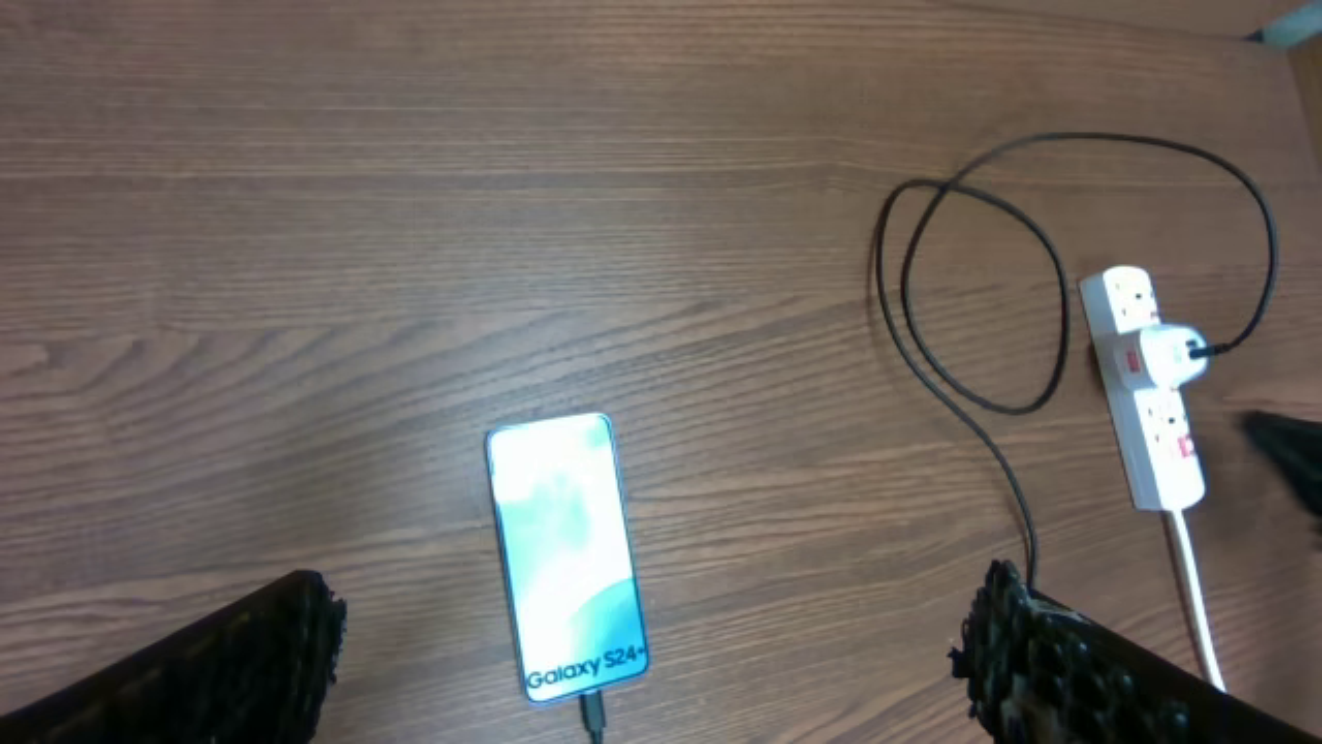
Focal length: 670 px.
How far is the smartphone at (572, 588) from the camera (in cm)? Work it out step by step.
Actual span ≈ 15.9 cm
Opposite edges: (545, 420), (589, 689)
Apparent span = √((589 - 545)² + (689 - 420)²) = 273 px
Depth = focal length · actual span / apparent span = 670 · 15.9 / 273 = 39.0 cm
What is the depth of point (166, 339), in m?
0.355
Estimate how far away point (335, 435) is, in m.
0.375
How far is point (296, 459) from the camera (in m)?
0.366
